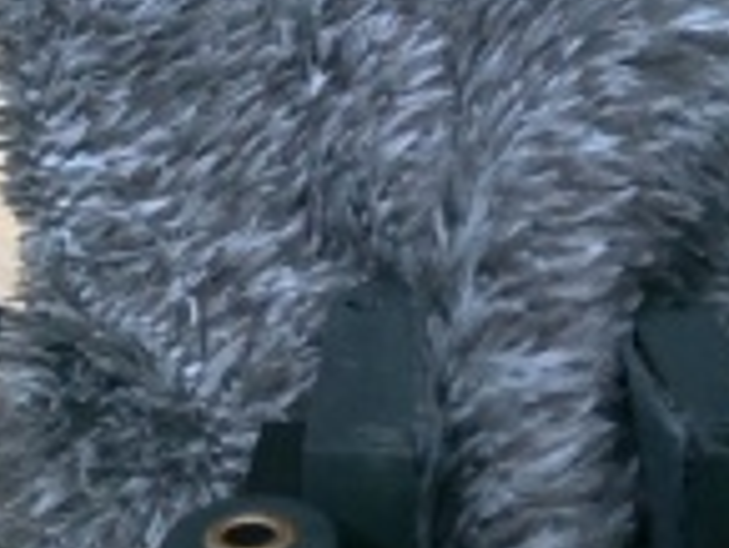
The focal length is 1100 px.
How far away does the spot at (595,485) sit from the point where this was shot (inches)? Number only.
3.4
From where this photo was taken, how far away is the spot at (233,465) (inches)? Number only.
3.8
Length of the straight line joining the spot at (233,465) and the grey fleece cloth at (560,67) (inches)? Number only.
1.8
